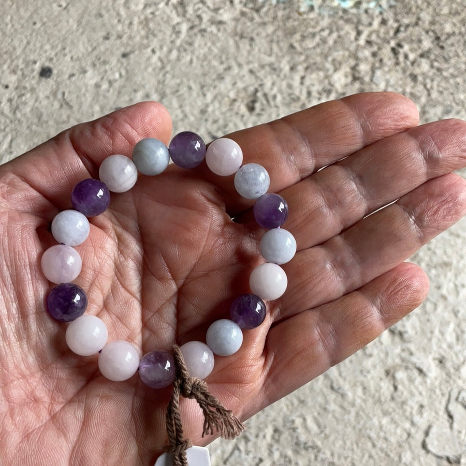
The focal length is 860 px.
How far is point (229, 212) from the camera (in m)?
0.236
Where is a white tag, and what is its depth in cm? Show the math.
Location: (190, 455)
Opposite edges: (155, 461), (209, 455)
Apparent size = √((209 - 155)² + (461 - 455)²) = 54 px
Real size ≈ 1.3 cm
Depth = focal length · real size / apparent size = 860 · 1.3 / 54 = 20.7 cm
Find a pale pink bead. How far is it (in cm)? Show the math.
Location: (61, 264)
Opposite edges: (40, 263), (82, 264)
Apparent size = √((82 - 40)² + (264 - 263)²) = 42 px
Real size ≈ 1.0 cm
Depth = focal length · real size / apparent size = 860 · 1.0 / 42 = 20.5 cm
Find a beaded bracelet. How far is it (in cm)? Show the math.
Location: (219, 330)
Opposite edges: (105, 377), (230, 139)
Apparent size = √((230 - 105)² + (377 - 139)²) = 269 px
Real size ≈ 6.9 cm
Depth = focal length · real size / apparent size = 860 · 6.9 / 269 = 22.1 cm
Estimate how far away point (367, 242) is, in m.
0.228
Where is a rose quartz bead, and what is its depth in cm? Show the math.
Location: (86, 335)
Opposite edges: (68, 346), (104, 324)
Apparent size = √((104 - 68)² + (346 - 324)²) = 42 px
Real size ≈ 1.1 cm
Depth = focal length · real size / apparent size = 860 · 1.1 / 42 = 22.5 cm
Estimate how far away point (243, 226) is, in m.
0.232
